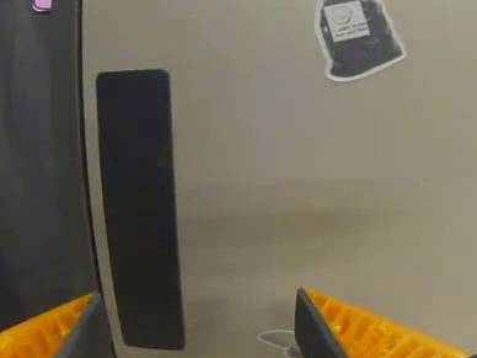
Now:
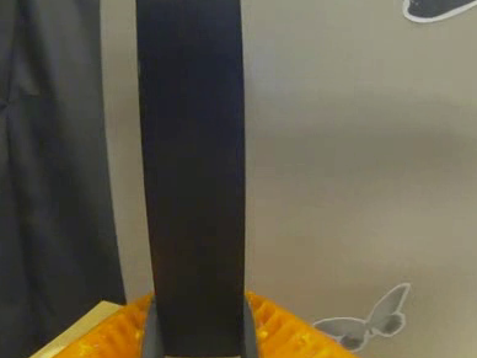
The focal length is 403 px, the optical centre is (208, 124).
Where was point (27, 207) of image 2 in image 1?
out of view
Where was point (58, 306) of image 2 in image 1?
out of view
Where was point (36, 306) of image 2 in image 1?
out of view
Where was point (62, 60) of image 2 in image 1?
out of view
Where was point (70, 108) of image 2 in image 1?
out of view
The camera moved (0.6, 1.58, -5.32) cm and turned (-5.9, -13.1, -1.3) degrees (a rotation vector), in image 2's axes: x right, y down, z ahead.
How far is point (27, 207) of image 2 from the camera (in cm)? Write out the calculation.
Same point in image 1: out of view, so can't triangulate
Estimated depth ≈ 94.3 cm
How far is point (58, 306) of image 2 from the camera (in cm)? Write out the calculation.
Same point in image 1: out of view, so can't triangulate
Estimated depth ≈ 92.6 cm
